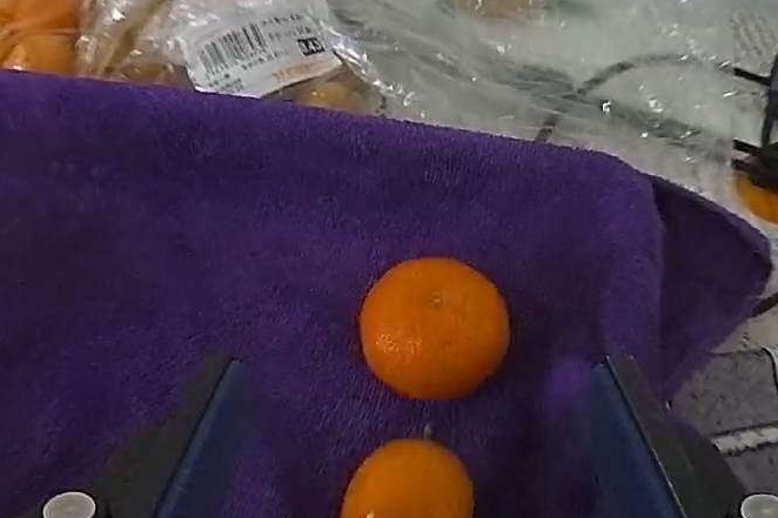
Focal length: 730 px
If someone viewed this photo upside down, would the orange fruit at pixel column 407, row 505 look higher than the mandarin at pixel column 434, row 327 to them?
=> yes
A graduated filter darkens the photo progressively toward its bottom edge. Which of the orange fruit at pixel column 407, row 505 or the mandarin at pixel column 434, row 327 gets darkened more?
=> the orange fruit
